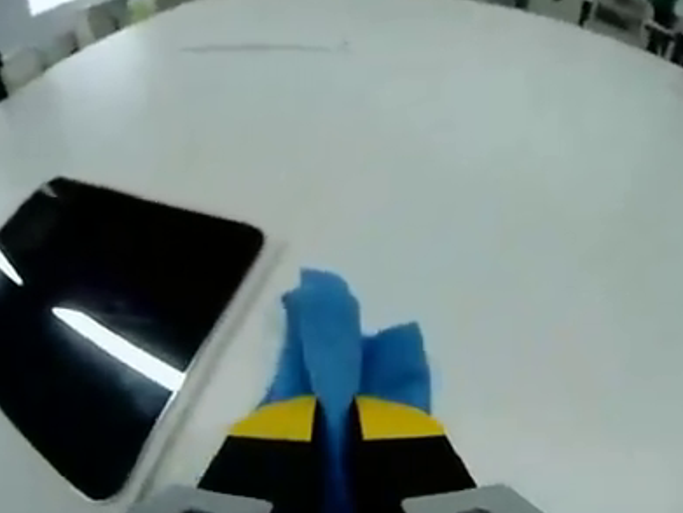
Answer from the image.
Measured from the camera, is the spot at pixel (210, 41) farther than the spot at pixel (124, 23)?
No.
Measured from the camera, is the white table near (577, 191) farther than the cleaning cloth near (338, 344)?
Yes.
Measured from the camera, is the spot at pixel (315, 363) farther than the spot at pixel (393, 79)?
No.
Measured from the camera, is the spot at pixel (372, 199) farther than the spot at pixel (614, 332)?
Yes.
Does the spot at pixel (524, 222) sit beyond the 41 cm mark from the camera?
No.
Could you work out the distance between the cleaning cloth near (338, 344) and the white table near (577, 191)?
20.9 cm.
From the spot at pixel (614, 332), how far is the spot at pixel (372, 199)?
15.5 cm.
